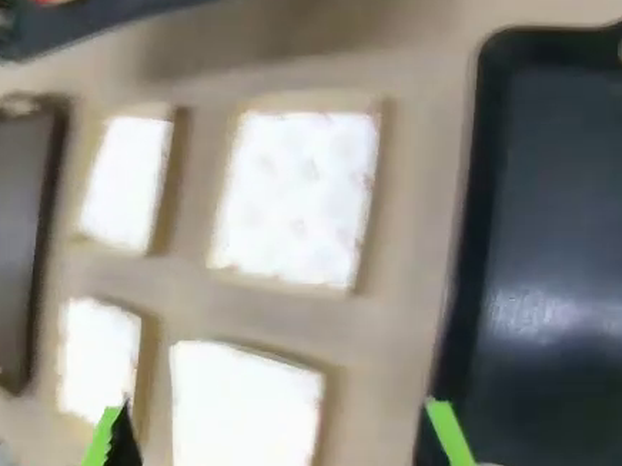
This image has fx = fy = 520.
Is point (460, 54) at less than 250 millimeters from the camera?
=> No
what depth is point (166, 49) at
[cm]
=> I'd say 50.6 centimeters.
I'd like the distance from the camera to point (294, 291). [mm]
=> Estimated at 392 millimeters.
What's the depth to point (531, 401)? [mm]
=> Its depth is about 291 millimeters.
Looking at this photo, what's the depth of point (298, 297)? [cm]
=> I'd estimate 39.0 centimeters.
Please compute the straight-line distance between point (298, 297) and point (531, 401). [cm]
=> About 18.6 centimeters, straight-line.
